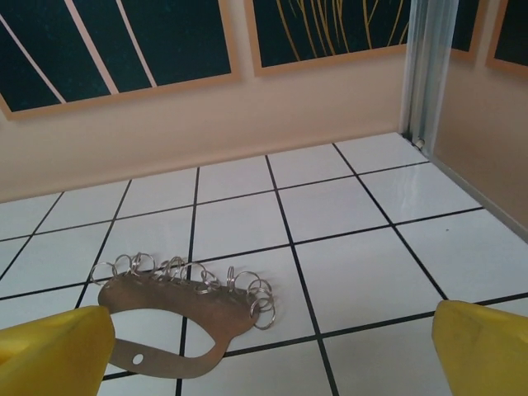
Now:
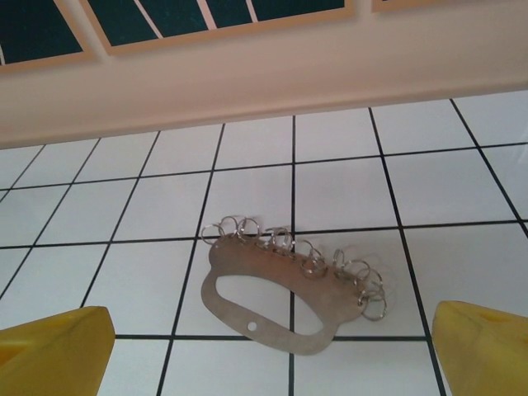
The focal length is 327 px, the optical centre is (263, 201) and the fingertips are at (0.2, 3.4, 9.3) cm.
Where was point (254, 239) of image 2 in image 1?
[149, 273]
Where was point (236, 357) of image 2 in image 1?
out of view
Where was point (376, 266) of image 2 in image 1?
[267, 279]
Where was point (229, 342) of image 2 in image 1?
[111, 381]
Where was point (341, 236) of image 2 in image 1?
[236, 259]
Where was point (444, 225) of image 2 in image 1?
[330, 237]
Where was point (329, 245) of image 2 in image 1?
[224, 269]
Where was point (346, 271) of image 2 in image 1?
[237, 287]
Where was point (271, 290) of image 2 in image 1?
[162, 320]
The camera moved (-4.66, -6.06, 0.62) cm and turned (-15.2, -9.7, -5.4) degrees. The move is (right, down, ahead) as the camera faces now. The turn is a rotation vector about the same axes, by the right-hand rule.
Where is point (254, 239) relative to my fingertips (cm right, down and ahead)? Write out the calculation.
Match in image 1: (149, 273)
Lens distortion: small
Without the rotation = (149, 273) rotated by (15.2, 9.7, 5.4) degrees = (208, 176)
Shift in y = 176 − 239 = -63 px
Pixels from centre = 176 − 201 = -25 px
Depth = (focal length × move down − pixels from centre × move ahead) / shift = (327 × (-6.06) − (-25) × 0.62) / (-63) = (-1981.62 − (-15.5)) / (-63) = -1966.12 / (-63) = 31.2 cm
Right of the camera = (x − centre x) × depth / focal length = (254 − 263) × 31.2 / 327 = -0.9 cm
Down from the camera = (y − centre y) × depth / focal length = (239 − 201) × 31.2 / 327 = 3.6 cm
Offset = (right, down, depth) − fingertips = (-0.9, 3.6, 31.2) − (0.2, 3.4, 9.3) = (-1.1, 0.2, 21.9) cm
Between the fingers? no
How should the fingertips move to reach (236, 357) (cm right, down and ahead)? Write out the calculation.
Match in image 1: out of view, so can't triangulate
Depth ≈ 25.0 cm
Right of the camera = (x − centre x) × depth / focal length = (236 − 263) × 25.0 / 327 = -2.1 cm
Down from the camera = (y − centre y) × depth / focal length = (357 − 201) × 25.0 / 327 = 11.9 cm
Offset = (right, down, depth) − fingertips = (-2.1, 11.9, 25.0) − (0.2, 3.4, 9.3) = (-2.3, 8.5, 15.7) cm
Between the fingers? no
